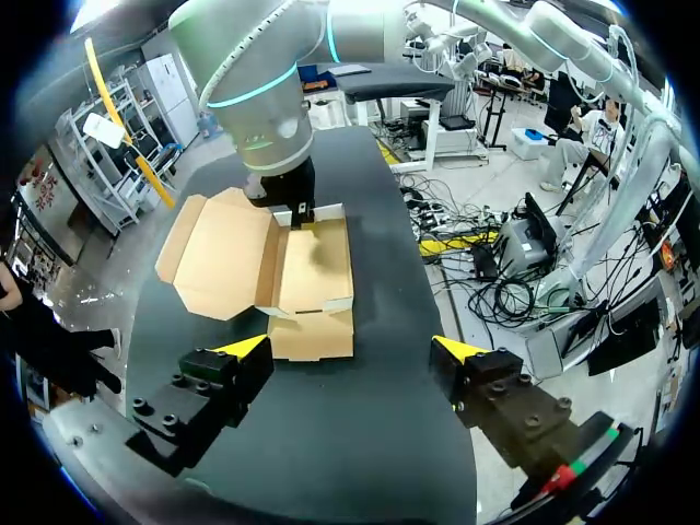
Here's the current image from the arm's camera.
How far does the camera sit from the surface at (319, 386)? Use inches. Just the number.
11.2
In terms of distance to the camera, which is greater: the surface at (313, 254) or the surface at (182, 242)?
surface at (313, 254)
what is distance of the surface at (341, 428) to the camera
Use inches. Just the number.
9.8
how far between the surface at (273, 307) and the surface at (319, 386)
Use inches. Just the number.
5.2
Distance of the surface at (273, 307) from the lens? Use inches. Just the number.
12.5
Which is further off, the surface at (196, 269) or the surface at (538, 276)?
surface at (538, 276)
